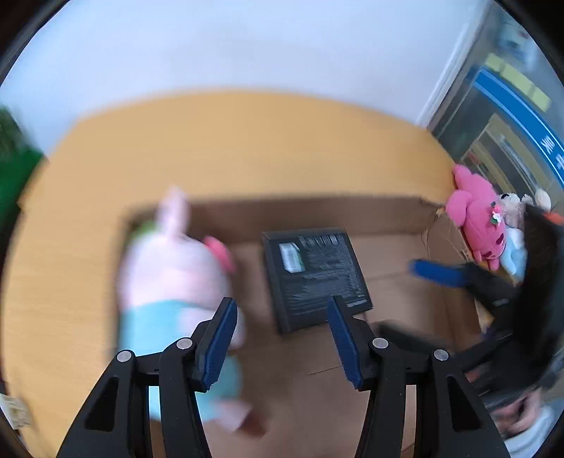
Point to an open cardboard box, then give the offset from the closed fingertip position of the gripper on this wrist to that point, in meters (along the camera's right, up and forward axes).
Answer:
(388, 215), offset (0.152, 0.076, 0.151)

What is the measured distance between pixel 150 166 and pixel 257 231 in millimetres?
247

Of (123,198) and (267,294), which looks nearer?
(267,294)

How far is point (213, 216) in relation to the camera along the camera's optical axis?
0.218 metres

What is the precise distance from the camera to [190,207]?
202 millimetres

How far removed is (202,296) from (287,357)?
0.127 m

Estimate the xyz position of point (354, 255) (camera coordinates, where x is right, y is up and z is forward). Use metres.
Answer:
(0.083, -0.013, 0.239)

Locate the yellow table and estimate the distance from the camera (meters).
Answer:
[229,141], 0.379 meters

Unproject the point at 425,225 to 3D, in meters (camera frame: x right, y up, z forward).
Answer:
(0.252, 0.033, 0.320)

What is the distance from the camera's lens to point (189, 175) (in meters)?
0.319

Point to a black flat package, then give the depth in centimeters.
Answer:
(314, 275), 21.7 centimeters

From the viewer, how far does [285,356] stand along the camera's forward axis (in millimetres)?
214

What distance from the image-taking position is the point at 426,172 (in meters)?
0.482

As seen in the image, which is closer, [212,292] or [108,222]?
[212,292]

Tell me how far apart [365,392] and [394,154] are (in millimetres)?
537

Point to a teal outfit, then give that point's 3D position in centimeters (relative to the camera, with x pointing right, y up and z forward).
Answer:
(154, 327), at (-8.8, -5.8, 12.3)

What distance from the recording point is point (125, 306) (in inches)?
5.46

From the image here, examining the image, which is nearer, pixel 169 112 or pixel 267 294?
pixel 267 294

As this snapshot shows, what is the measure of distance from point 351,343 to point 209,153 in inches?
14.96

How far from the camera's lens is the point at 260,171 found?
1.146 feet

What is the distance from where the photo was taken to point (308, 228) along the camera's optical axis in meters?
0.265
